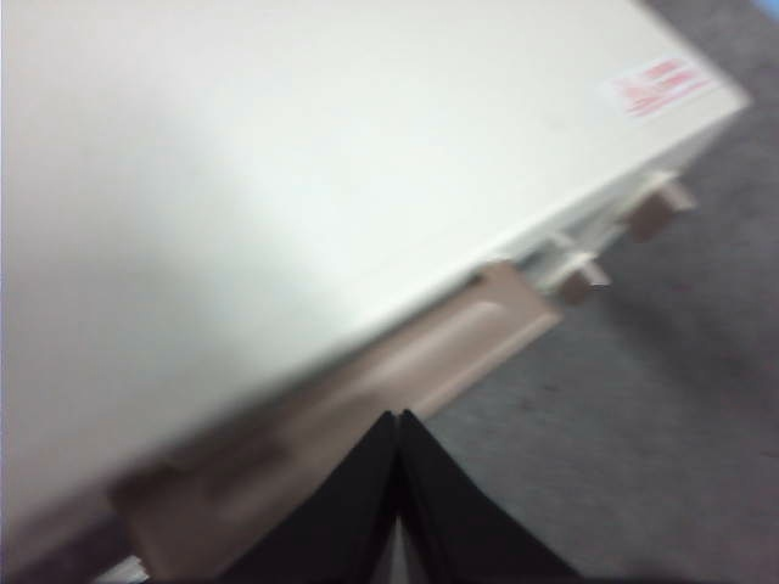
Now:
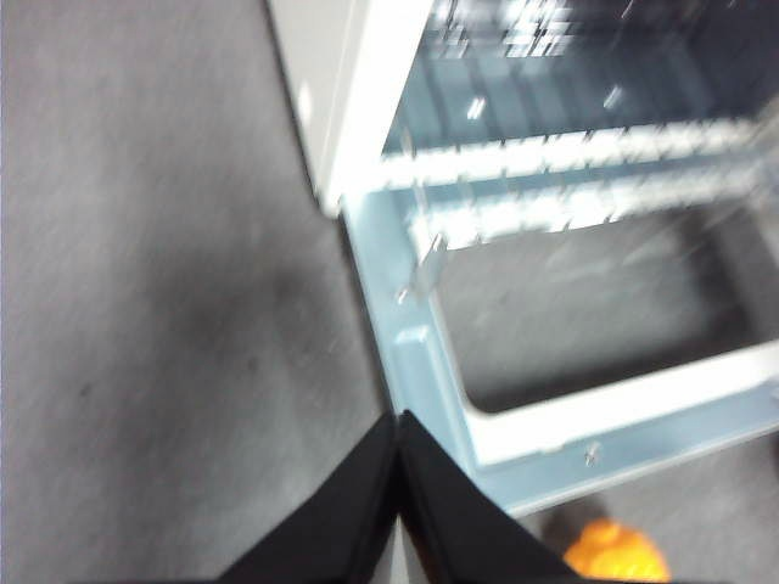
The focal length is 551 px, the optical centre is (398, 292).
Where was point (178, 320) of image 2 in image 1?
out of view
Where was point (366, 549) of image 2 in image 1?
on the gripper
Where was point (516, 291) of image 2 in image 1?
out of view
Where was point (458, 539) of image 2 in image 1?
on the gripper
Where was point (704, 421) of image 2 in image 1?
out of view
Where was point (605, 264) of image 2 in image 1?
hidden
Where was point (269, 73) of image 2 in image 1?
out of view
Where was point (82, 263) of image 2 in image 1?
out of view
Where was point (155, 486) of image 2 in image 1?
out of view
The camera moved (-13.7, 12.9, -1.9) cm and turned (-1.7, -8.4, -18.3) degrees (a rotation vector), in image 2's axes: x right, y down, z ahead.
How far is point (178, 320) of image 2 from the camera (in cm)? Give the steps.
In image 1: out of view, so can't triangulate
Depth ≈ 27.8 cm
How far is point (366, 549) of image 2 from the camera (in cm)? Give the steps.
In image 1: it moves with the camera, so can't triangulate
Depth ≈ 8.3 cm
